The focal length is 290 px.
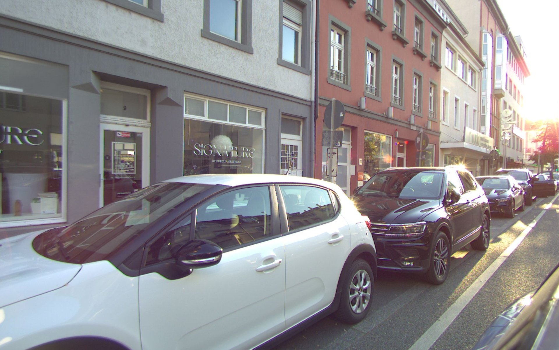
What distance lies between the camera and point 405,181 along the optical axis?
19.9 feet

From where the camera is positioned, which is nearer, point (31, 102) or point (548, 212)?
point (31, 102)

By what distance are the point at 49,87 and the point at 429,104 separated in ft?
54.7

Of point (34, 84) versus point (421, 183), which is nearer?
point (34, 84)

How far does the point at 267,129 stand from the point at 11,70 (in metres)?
5.16

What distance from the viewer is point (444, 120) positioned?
57.7 feet

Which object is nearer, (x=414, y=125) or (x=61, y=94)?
(x=61, y=94)

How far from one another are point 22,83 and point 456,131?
2180cm

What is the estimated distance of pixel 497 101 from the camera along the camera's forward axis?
2808cm

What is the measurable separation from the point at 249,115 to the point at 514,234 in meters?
7.28

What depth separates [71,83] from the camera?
190 inches

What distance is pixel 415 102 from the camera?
15026mm

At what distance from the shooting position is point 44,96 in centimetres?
466

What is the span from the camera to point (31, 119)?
8.54m

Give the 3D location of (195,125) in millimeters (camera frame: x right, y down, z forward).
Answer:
(-2992, -1665, 10809)

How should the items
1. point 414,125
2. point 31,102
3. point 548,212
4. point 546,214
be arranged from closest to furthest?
1. point 31,102
2. point 546,214
3. point 548,212
4. point 414,125

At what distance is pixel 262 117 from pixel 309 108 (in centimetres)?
191

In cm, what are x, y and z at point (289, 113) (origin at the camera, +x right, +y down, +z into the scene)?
(40, -164, 844)

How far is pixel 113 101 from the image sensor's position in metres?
5.79

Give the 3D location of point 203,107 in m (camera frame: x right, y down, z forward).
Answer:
(-1.68, -1.43, 6.69)

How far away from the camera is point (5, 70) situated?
435cm

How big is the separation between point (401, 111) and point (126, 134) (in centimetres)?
1189

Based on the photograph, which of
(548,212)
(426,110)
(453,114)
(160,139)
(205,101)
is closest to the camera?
(160,139)
